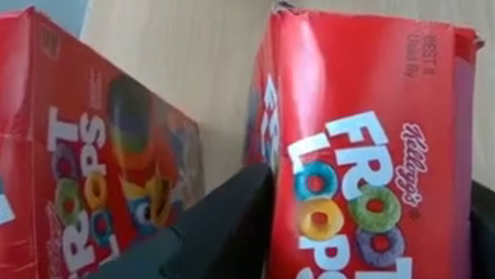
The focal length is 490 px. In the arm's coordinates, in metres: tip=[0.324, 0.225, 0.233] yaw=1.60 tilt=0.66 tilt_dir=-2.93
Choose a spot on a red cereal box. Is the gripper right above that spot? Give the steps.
Red cereal box: at (18, 160)
Going straight down, the gripper lands at: (353, 187)
Error right in the image ≈ -0.063 m
Error up in the image ≈ 0.003 m
Image right, in the arm's axes = (cos(yaw), sin(yaw)) = (cos(1.60), sin(1.60)) = (-0.029, 1.000)
Image up, in the arm's axes = (-sin(yaw), cos(yaw)) = (-1.000, -0.029)
Move = error right × image right + error up × image up = -0.063 × (-0.029, 1.000) + 0.003 × (-1.000, -0.029) = (-0.001, -0.063) m
Goal = tip + move = (0.324, 0.225) + (-0.001, -0.063) = (0.323, 0.162) m
Distance to move = √((-0.001)² + (-0.063)²) = 0.063 m
Lined up (within 0.02 m)? 0.063 ≥ 0.02, so no
